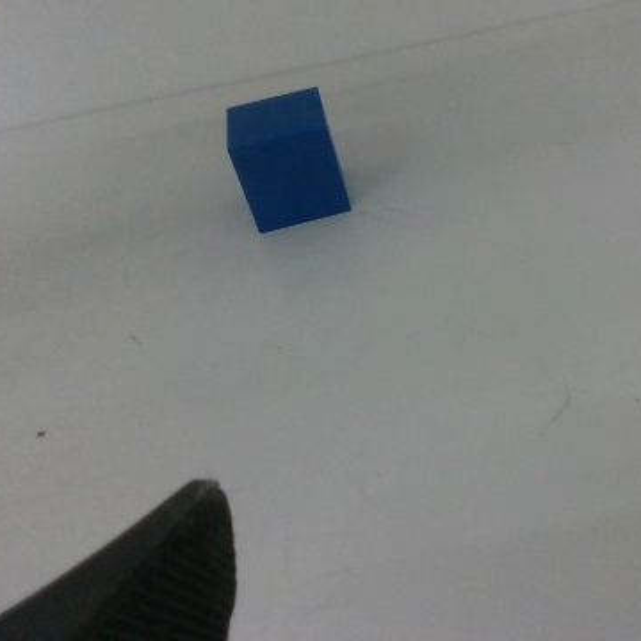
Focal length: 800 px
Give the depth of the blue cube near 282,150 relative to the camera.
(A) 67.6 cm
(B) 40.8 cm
(B)

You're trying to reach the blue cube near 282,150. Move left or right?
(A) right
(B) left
(B)

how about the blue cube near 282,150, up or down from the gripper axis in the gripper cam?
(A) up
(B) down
(A)

